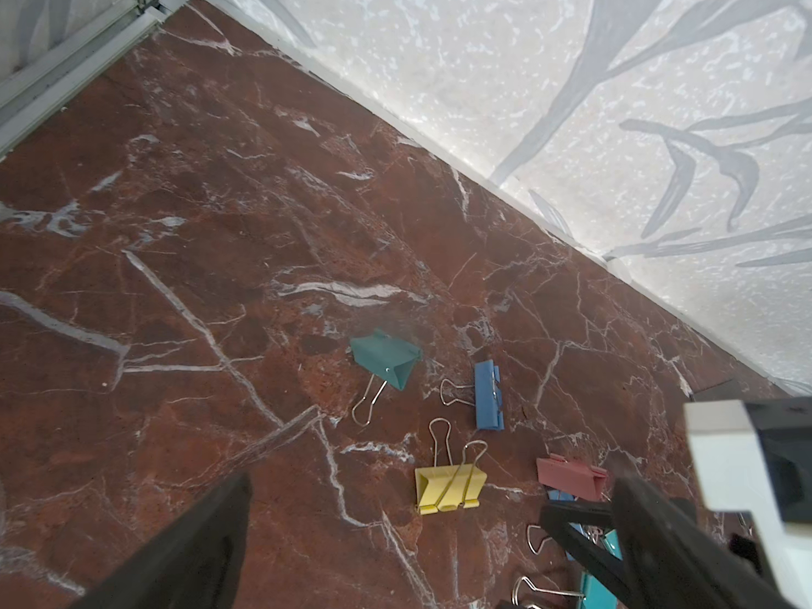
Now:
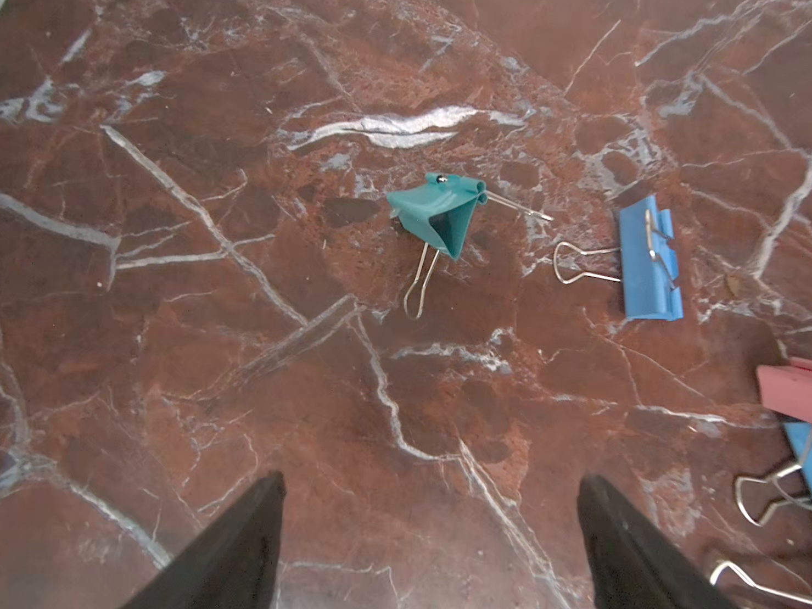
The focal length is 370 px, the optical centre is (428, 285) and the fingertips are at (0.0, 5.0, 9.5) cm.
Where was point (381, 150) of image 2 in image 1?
[342, 305]
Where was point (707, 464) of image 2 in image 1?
[514, 519]
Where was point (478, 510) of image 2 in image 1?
[391, 561]
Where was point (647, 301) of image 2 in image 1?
[488, 418]
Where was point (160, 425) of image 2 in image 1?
[150, 511]
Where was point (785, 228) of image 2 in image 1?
[548, 380]
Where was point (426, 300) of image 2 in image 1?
[372, 413]
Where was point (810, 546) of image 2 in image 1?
[559, 564]
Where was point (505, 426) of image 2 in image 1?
[409, 499]
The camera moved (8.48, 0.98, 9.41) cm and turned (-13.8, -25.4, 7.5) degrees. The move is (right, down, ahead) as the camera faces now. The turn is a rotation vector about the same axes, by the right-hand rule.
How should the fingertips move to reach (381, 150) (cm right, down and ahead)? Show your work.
In image 1: (342, 305)
Lens distortion: small
Without the rotation = (342, 305) rotated by (13.8, 25.4, -7.5) degrees = (506, 214)
Parallax in x = 506 - 381 = 125 px
Pixels from centre = 506 - 428 = 78 px
Depth = (focal length * move right - pixels from centre * move ahead) / parallax = (370 * 8.48 - 78 * 9.41) / 125 = (3137.6 - 733.98) / 125 = 2403.62 / 125 = 19.2 cm
Right of the camera: about -2.4 cm
Down from the camera: about -6.6 cm
From the fingertips = (right, down, depth) - fingertips = (-2.4, -6.6, 19.2) - (0.0, 5.0, 9.5) = (-2.4, -11.6, 9.7) cm
Would the fingertips close on that exact spot? no
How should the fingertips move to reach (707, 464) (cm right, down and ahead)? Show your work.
In image 1: (514, 519)
Lens distortion: small, but non-square pixels can throw off triangulation
Depth by eye: about 16.9 cm
Right of the camera: about 12.8 cm
Down from the camera: about 7.7 cm
From the fingertips = (right, down, depth) - fingertips = (12.8, 7.7, 16.9) - (0.0, 5.0, 9.5) = (12.8, 2.7, 7.4) cm
Would the fingertips close on that exact spot? no
